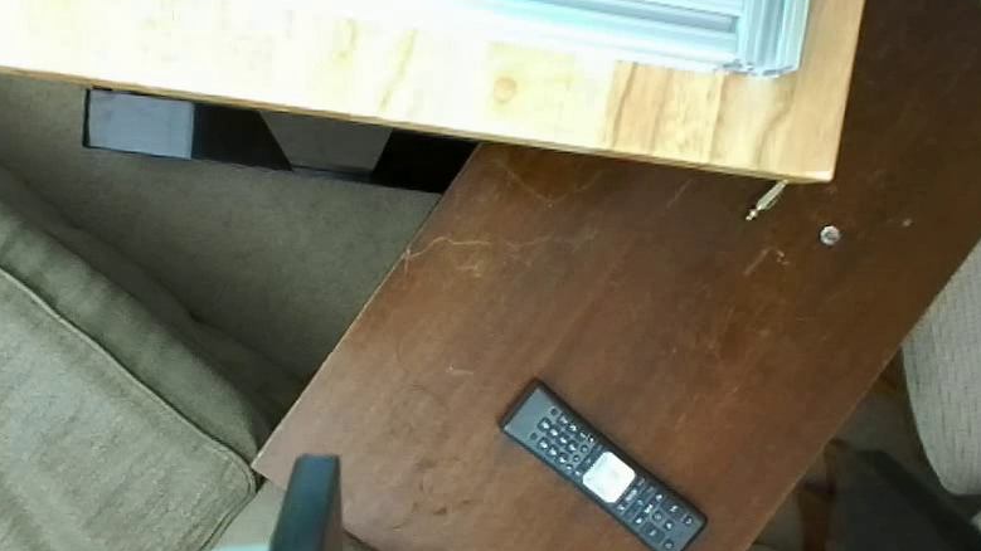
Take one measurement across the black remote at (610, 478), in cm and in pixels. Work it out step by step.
Actual size ≈ 18.7 cm
Edges: (516, 403), (689, 542)
Size in the image = √((689 - 516)² + (542 - 403)²) = 222 px
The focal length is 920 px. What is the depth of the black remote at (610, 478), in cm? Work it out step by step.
Distance = focal length × actual size / size in the image = 920 × 18.7 / 222 = 77.5 cm
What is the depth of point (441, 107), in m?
0.497
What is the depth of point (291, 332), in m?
1.234
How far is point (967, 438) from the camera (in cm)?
101.6
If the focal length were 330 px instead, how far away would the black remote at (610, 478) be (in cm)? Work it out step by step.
Distance = focal length × actual size / size in the image = 330 × 18.7 / 222 = 27.8 cm
